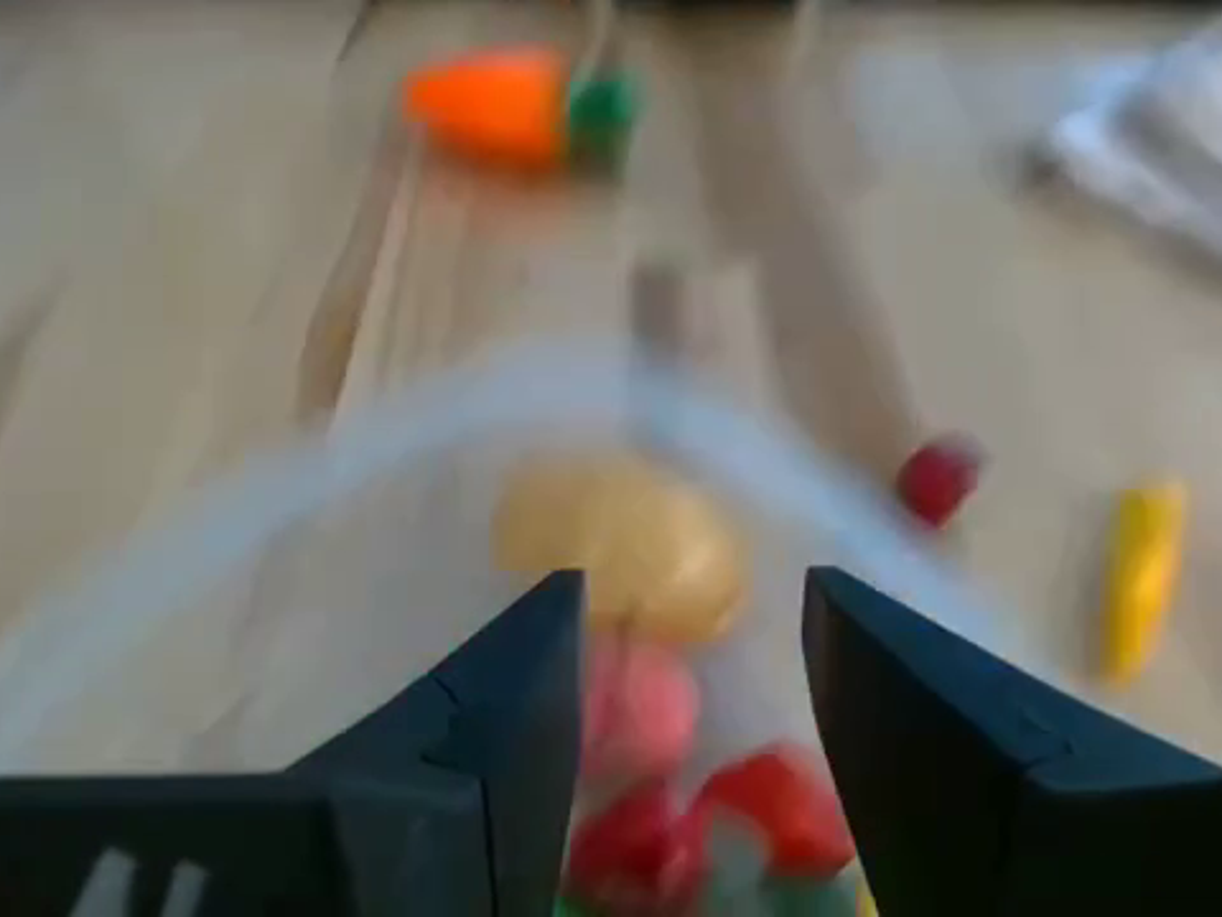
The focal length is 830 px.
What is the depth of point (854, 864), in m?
0.146
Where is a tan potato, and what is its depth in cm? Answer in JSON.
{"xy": [602, 513], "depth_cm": 17.3}
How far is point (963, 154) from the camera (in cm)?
34.4
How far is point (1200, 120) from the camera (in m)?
0.335
